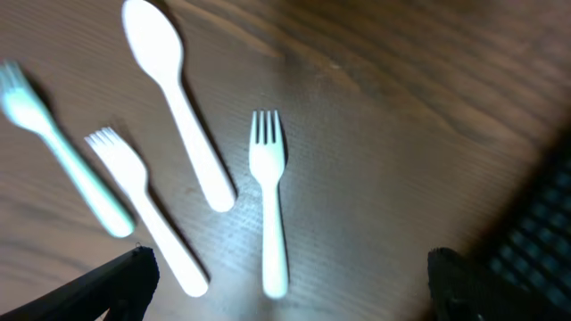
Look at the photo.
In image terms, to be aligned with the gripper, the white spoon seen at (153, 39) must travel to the right.
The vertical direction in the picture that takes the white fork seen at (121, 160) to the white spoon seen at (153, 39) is up.
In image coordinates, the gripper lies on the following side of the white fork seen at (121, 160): right.
